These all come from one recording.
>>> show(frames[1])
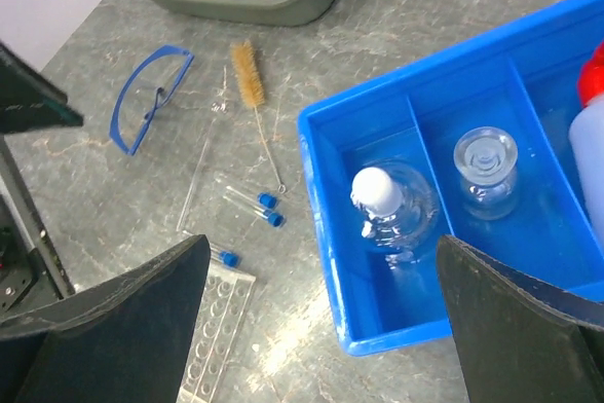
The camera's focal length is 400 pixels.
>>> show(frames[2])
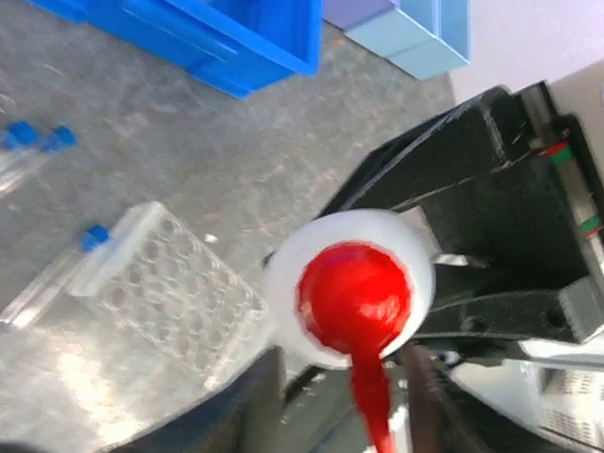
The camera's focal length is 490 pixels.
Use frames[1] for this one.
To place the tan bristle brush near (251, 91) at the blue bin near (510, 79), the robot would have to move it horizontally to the right in the image.
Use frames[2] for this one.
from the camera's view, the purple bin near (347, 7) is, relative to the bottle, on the right.
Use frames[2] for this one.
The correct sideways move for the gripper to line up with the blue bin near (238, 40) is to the left.
